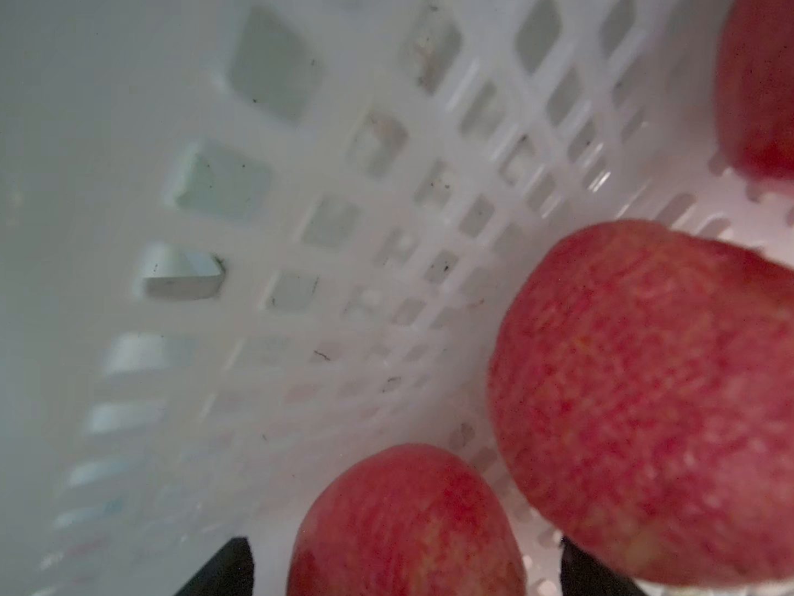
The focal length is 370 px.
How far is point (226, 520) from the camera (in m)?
0.085
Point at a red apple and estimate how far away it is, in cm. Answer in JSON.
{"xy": [407, 561], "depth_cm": 7.5}
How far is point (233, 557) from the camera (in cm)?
8.8
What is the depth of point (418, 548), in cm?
7.6
